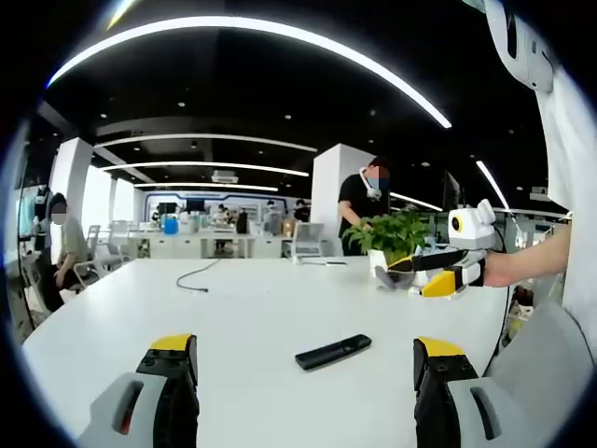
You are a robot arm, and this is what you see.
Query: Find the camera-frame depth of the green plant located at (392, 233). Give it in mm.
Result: The green plant located at (392, 233) sits about 740 mm away.
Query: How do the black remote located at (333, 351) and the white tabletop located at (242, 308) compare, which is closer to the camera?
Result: The black remote is closest.
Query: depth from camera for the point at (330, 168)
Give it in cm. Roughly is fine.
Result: Roughly 334 cm from the viewpoint.
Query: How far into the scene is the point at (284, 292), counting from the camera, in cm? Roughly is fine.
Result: That's 62 cm.
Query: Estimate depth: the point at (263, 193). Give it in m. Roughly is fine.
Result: It's roughly 4.84 m from the lens.
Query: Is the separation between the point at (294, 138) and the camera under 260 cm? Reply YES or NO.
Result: NO
